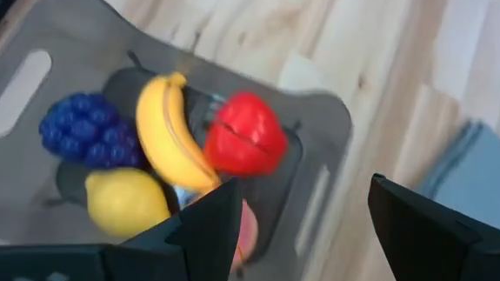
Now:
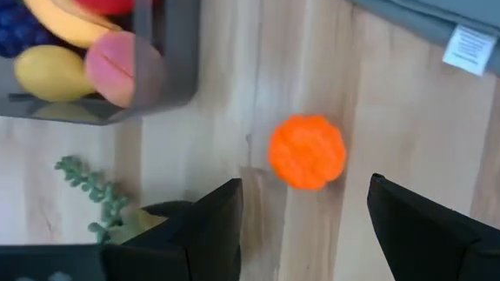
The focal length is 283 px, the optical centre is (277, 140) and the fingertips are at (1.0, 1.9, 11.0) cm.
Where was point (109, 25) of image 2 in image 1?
[215, 179]
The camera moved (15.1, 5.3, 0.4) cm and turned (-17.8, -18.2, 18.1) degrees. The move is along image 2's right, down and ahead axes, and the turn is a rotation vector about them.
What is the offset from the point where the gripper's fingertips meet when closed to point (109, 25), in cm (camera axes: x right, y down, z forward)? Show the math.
Same point in image 1: (215, 179)
Lens distortion: small
Corrected for the turn = (215, 179) rotated by (17.8, 18.2, -18.1) degrees = (306, 94)
Disparity in x = 306 - 109 = 197 px
Pixels from centre = 306 - 277 = 29 px
Depth = (focal length * move right - pixels from centre * move ahead) / disparity = (283 * 15.1 - 29 * 0.4) / 197 = (4273.3 - 11.6) / 197 = 4261.7 / 197 = 21.6 cm
Right of the camera ≈ -13.0 cm
Down from the camera ≈ -8.9 cm
Offset = (right, down, depth) - fingertips = (-13.0, -8.9, 21.6) - (1.0, 1.9, 11.0) = (-14.0, -10.8, 10.6) cm
If I closed now, would that point be between the fingertips? no
